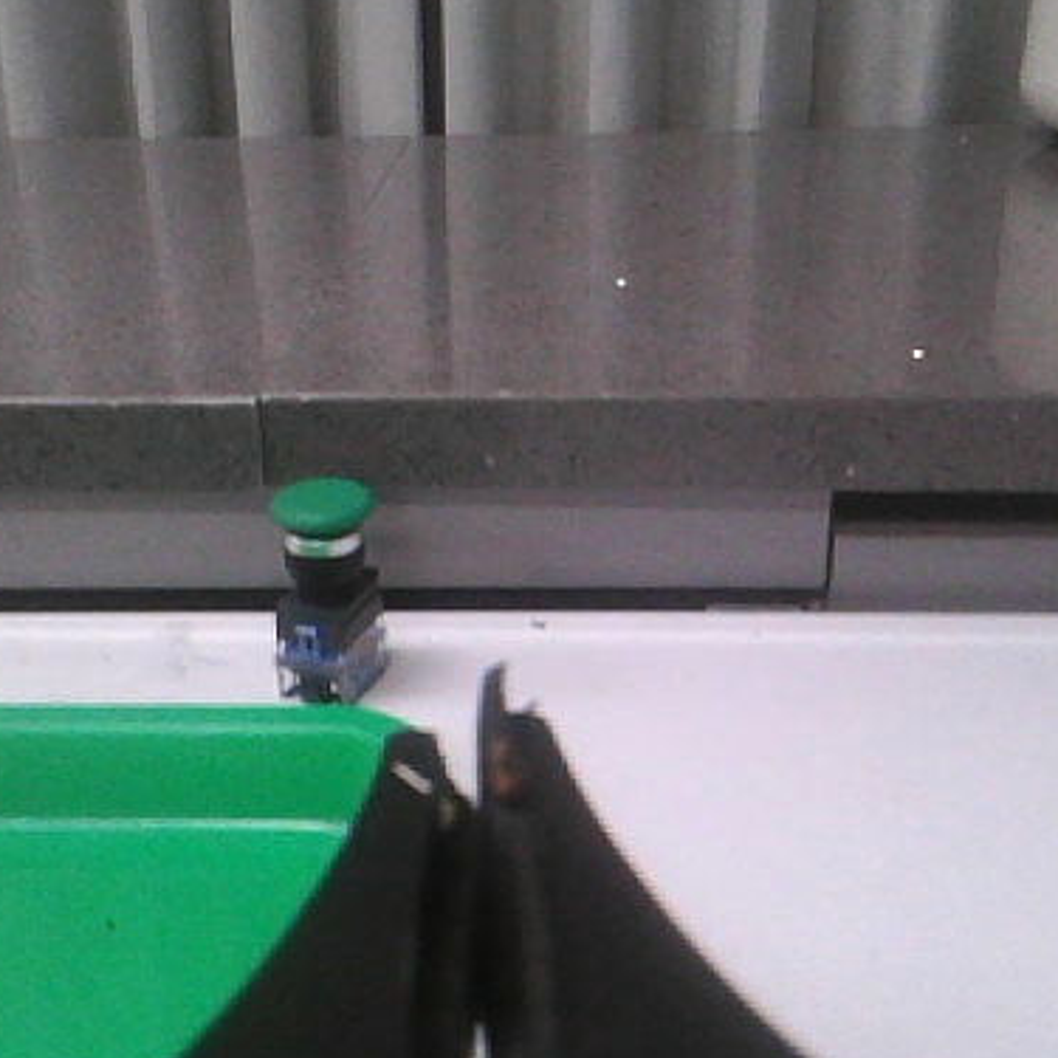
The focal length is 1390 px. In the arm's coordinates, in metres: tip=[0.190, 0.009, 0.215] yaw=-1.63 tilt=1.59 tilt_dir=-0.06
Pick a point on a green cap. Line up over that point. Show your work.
Green cap: at (325, 506)
Spot straight below the gripper: below the image
Gap right in the image ~ -0.056 m
Gap up in the image ~ 0.360 m
Image right, in the arm's axes = (cos(yaw), sin(yaw)) = (cos(-1.63), sin(-1.63)) = (-0.059, -0.998)
Image up, in the arm's axes = (-sin(yaw), cos(yaw)) = (0.998, -0.059)
Move = gap right * image right + gap up * image up = -0.056 * (-0.059, -0.998) + 0.360 * (0.998, -0.059) = (0.363, 0.035) m
Goal = tip + move = (0.190, 0.009) + (0.363, 0.035) = (0.553, 0.044) m
Distance to move = sqrt(0.363**2 + 0.035**2) = 0.365 m
Lined up to begin with (within 0.02 m)? 0.365 >= 0.02, so no
